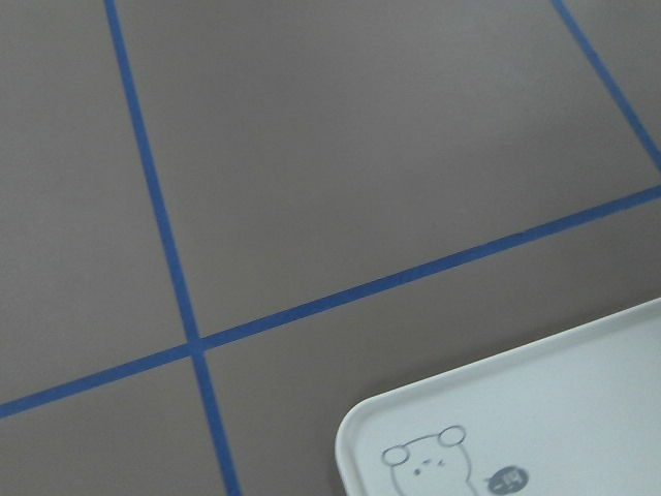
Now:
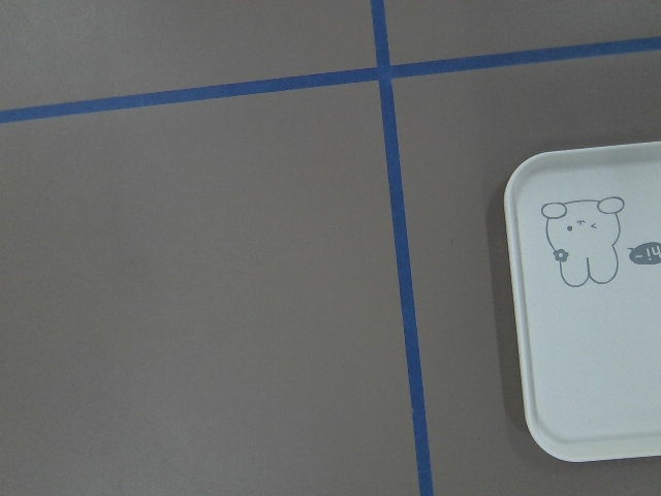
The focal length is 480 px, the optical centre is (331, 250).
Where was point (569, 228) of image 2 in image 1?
[417, 472]
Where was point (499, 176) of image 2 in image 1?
[331, 430]
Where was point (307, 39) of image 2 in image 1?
[115, 330]
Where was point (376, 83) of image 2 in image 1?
[188, 359]
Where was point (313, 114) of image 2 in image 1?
[129, 405]
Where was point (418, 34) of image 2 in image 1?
[224, 302]
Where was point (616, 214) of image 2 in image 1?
[460, 444]
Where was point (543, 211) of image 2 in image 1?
[385, 459]
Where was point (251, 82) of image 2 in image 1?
[62, 385]
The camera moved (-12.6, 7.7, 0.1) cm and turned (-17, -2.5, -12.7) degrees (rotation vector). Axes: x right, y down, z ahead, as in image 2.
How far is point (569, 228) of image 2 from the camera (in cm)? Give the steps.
In image 1: (417, 472)
Lens distortion: small
Without the rotation = (417, 472) rotated by (17, 2.5, 12.7) degrees = (398, 332)
Disparity in x = 398 - 569 = -171 px
Pixels from centre = 398 - 331 = 67 px
Depth = (focal length * move right - pixels from centre * move ahead) / disparity = (480 * (-12.6) - 67 * 0.1) / (-171) = (-6048 - 6.7) / (-171) = -6054.7 / (-171) = 35.4 cm
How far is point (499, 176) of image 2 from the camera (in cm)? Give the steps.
In image 1: (331, 430)
Lens distortion: small
Without the rotation = (331, 430) rotated by (17, 2.5, 12.7) degrees = (329, 279)
Disparity in x = 329 - 499 = -170 px
Pixels from centre = 329 - 331 = -2 px
Depth = (focal length * move right - pixels from centre * move ahead) / disparity = (480 * (-12.6) - (-2) * 0.1) / (-170) = (-6048 - (-0.2)) / (-170) = -6047.8 / (-170) = 35.6 cm
